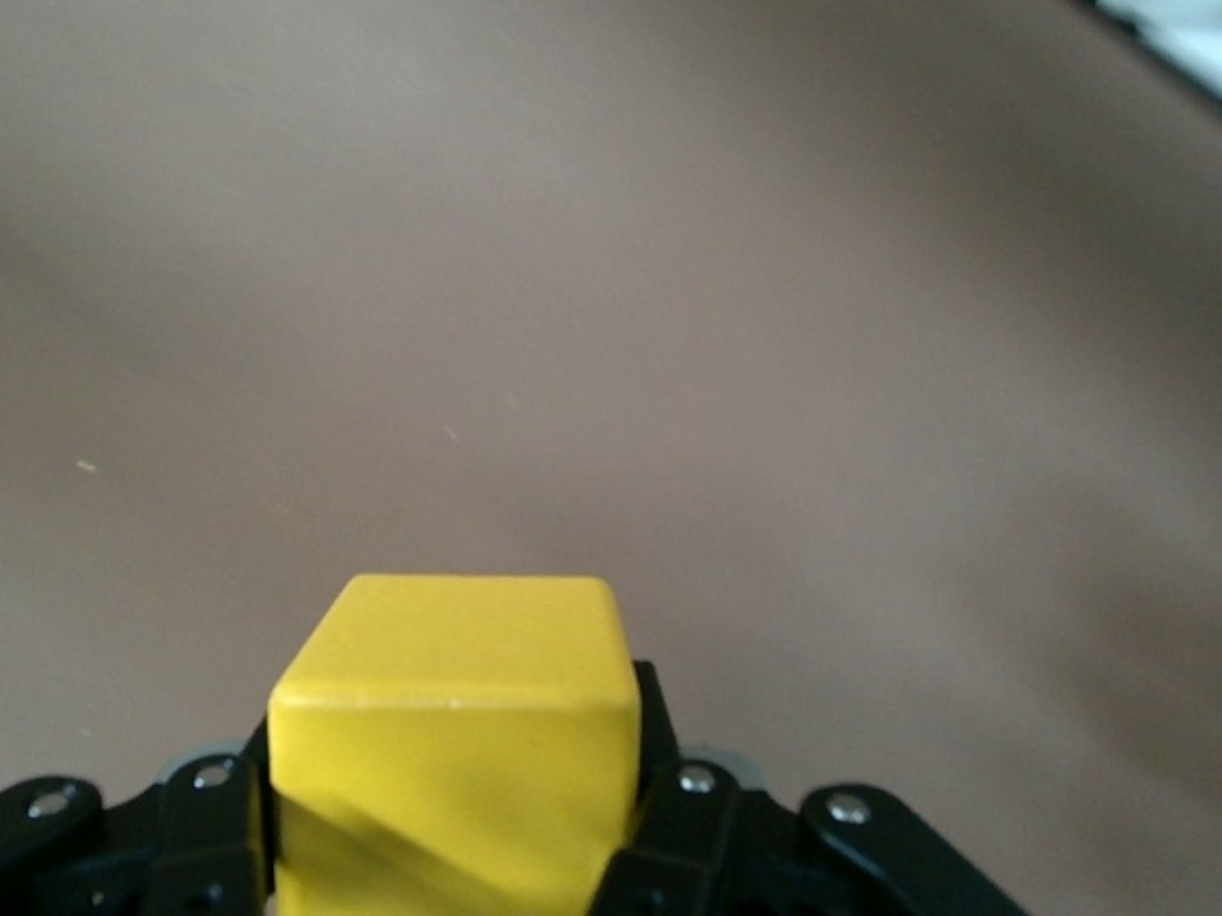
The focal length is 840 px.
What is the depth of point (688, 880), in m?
0.09
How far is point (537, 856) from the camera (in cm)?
12.0
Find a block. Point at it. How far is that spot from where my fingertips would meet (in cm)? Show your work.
Where the fingertips would meet: at (482, 705), depth ≈ 16.4 cm
Block: at (447, 733), depth ≈ 11.8 cm
Forward = object depth - fingertip depth = 11.8 - 16.4 = -4.6 cm
Right of the fingertips ≈ -0.2 cm
Down from the fingertips ≈ -1.3 cm
Total distance = √(forward² + right² + down²) = √((-4.6)² + (-0.2)² + (-1.3)²) = 4.8 cm
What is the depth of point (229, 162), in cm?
39.8
